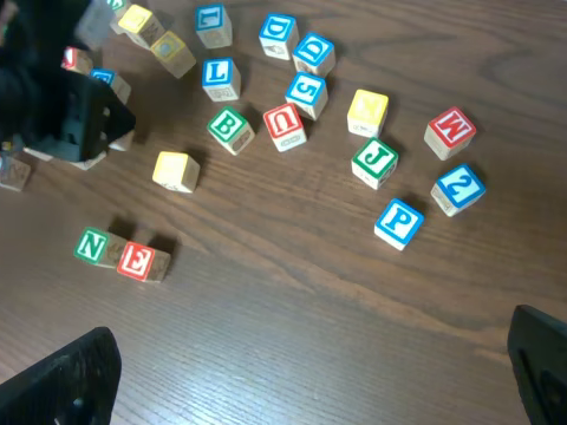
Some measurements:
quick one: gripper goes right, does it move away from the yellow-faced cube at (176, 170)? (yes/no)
Yes.
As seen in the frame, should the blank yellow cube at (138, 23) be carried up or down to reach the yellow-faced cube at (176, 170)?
Down.
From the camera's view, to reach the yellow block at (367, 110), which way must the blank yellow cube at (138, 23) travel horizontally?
Right.
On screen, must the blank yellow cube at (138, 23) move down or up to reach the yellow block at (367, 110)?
Down.
